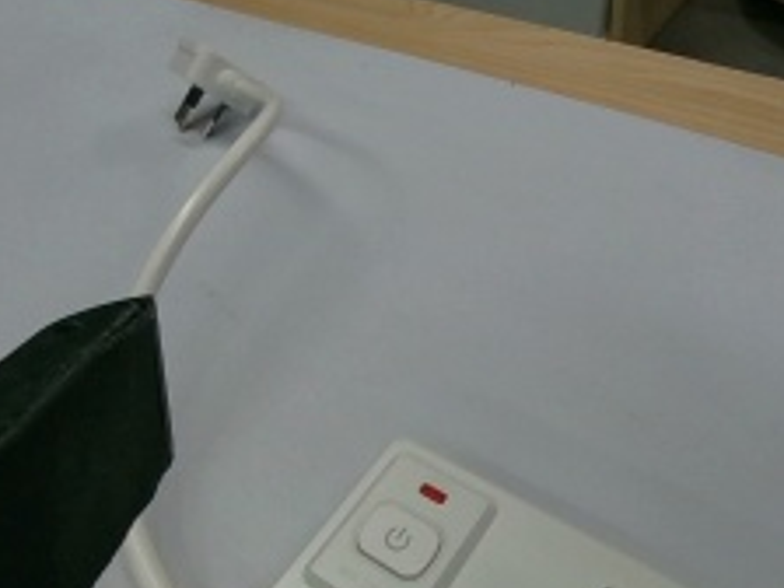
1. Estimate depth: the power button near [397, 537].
The camera is 169mm from the power button near [397, 537].
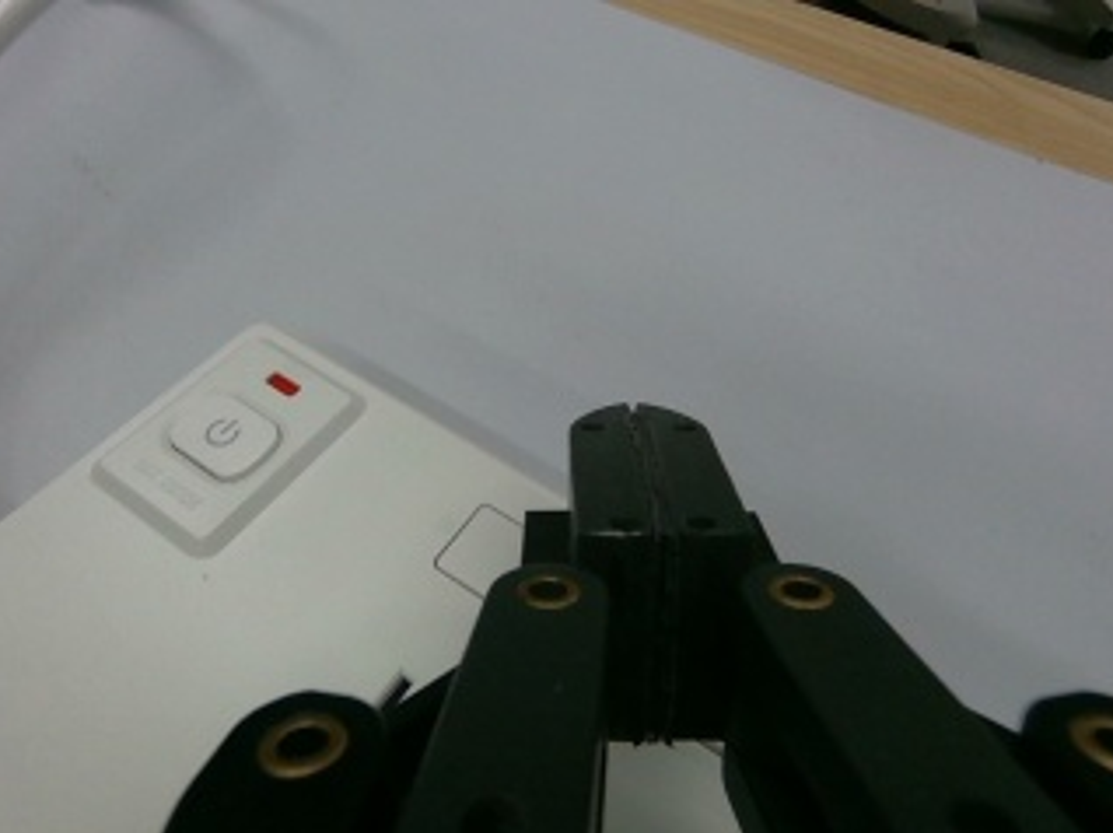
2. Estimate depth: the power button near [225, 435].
The camera is 129mm from the power button near [225, 435].
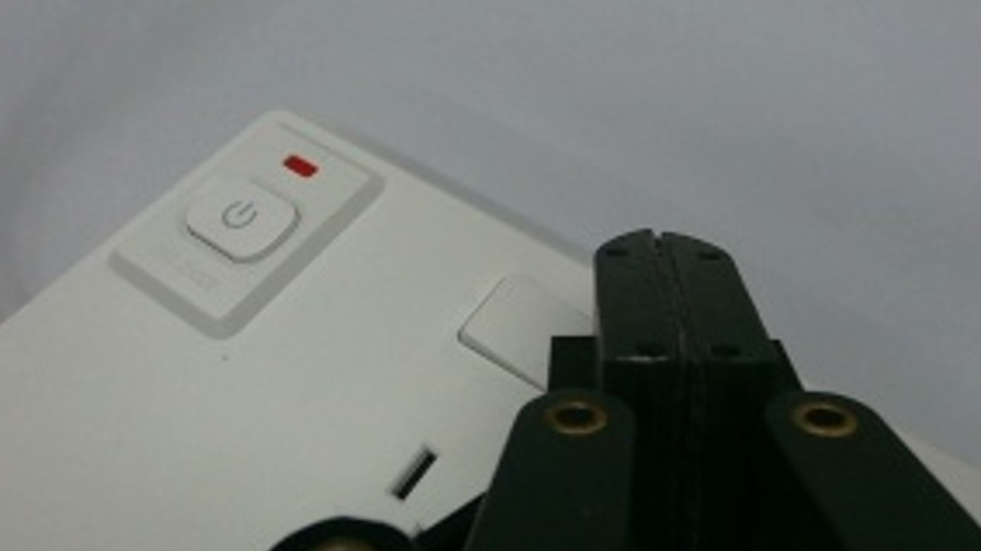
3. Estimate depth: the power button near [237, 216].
The camera is 125mm from the power button near [237, 216].
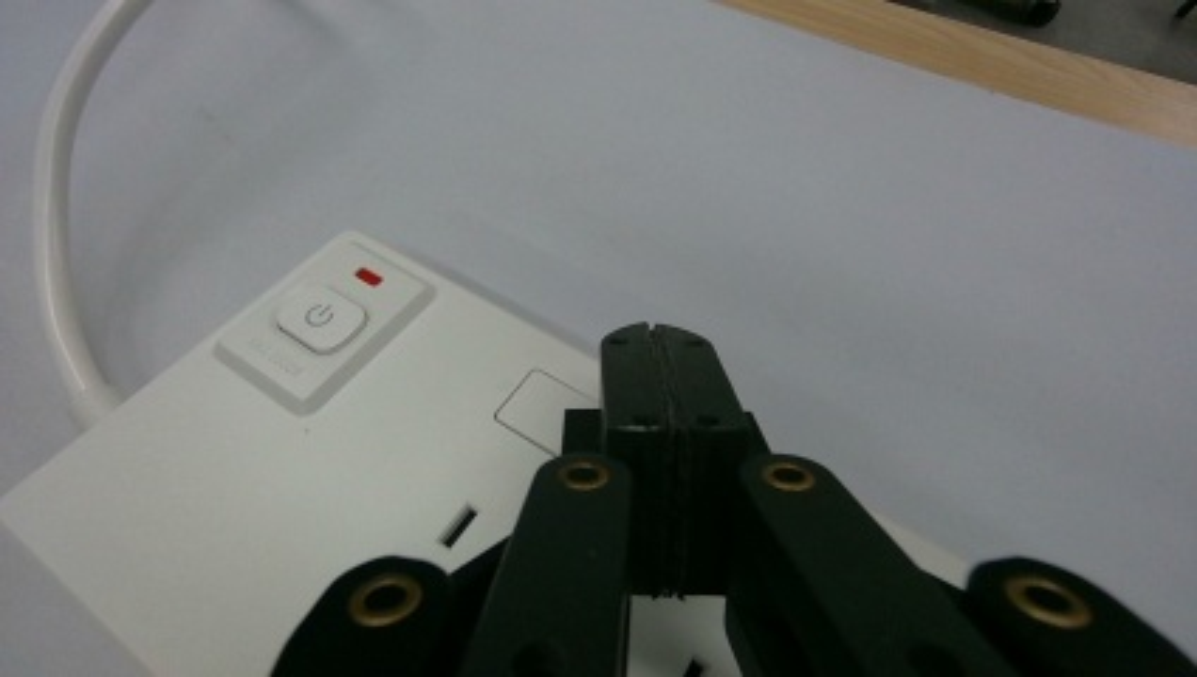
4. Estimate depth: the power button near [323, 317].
The camera is 127mm from the power button near [323, 317].
